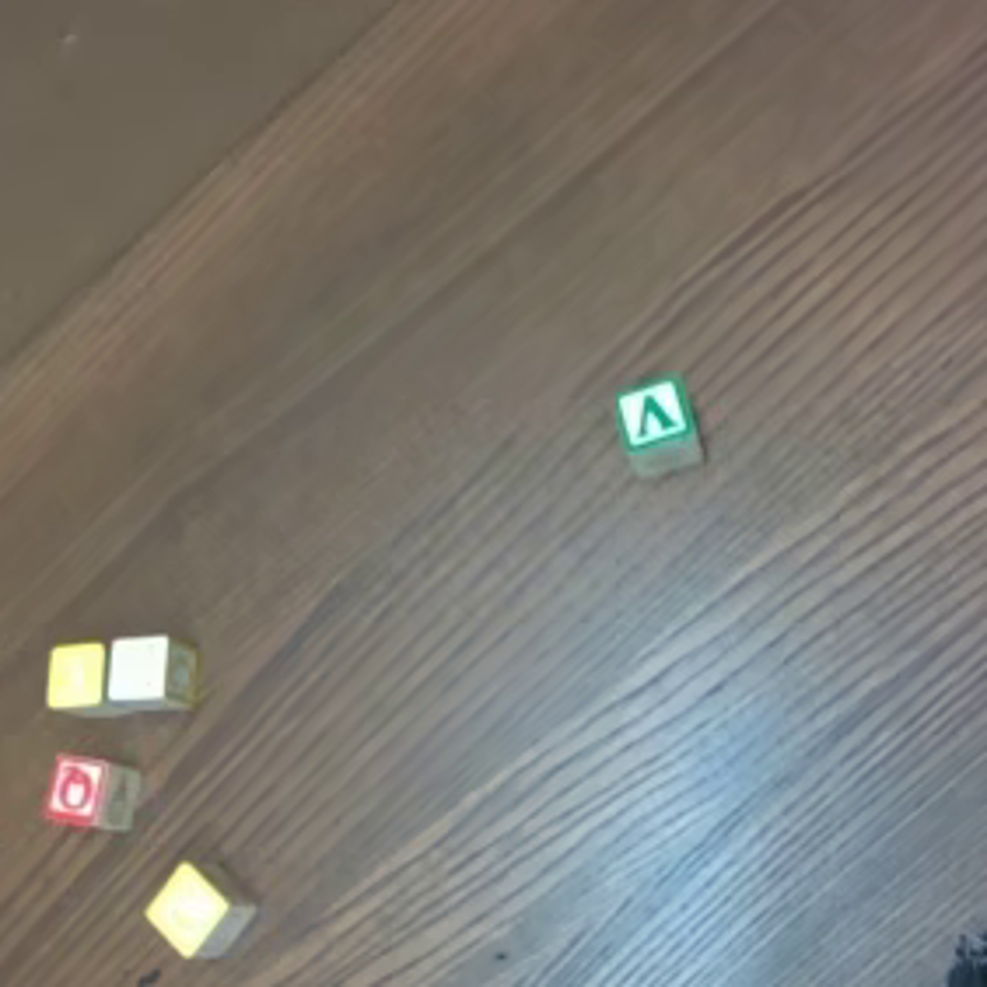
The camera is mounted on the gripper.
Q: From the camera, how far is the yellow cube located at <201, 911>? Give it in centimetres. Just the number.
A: 49.0
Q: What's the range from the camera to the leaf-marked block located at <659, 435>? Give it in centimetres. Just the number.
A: 46.9
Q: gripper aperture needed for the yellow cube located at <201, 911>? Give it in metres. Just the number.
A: 0.038
